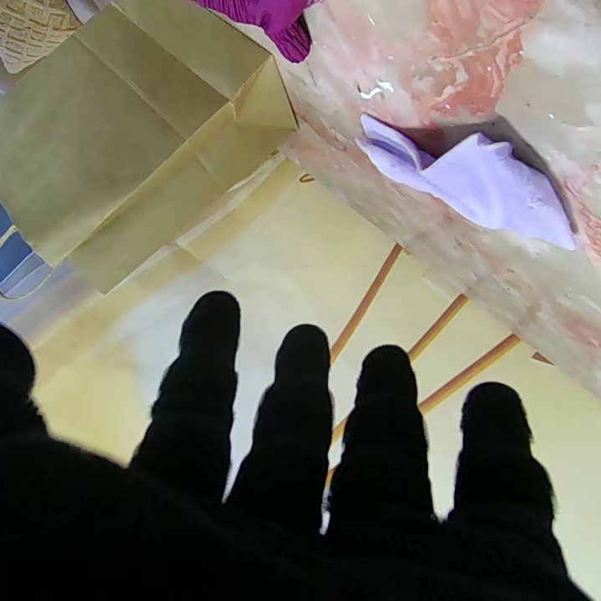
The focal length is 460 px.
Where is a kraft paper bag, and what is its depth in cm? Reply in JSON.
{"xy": [145, 118], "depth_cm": 41.7}
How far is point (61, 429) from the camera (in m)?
0.570
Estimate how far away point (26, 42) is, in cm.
84.8
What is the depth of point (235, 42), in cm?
41.3
